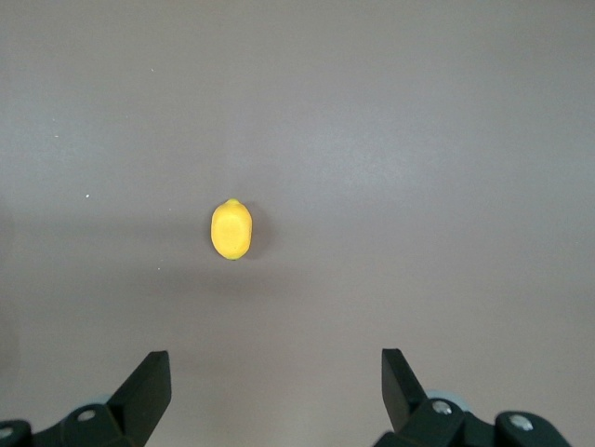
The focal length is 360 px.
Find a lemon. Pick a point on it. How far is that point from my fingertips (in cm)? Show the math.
Where the fingertips would meet: pixel (276, 356), depth ≈ 16.4 cm
Lemon: pixel (232, 219), depth ≈ 51.4 cm
Forward = object depth - fingertip depth = 51.4 - 16.4 = 35.0 cm
Right of the fingertips ≈ -8.5 cm
Down from the fingertips ≈ -6.8 cm
Total distance = √(forward² + right² + down²) = √(35.0² + (-8.5)² + (-6.8)²) = 36.7 cm
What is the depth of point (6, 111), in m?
0.55
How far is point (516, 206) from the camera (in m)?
0.57
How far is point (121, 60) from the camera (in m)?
0.54
